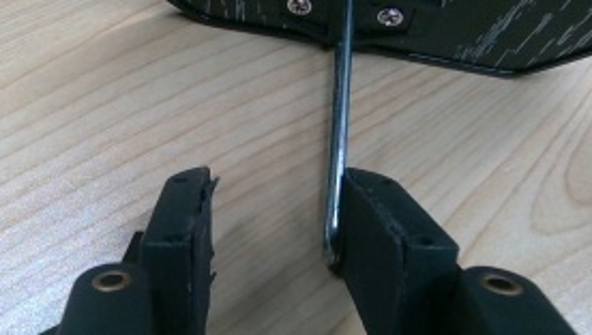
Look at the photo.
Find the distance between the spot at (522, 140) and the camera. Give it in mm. 139 mm
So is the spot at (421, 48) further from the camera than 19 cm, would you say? no
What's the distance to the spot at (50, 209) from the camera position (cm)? 10.9 cm
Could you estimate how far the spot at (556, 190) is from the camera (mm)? 131 mm
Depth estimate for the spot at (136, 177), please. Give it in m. 0.117 m
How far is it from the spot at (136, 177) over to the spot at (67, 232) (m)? 0.022 m
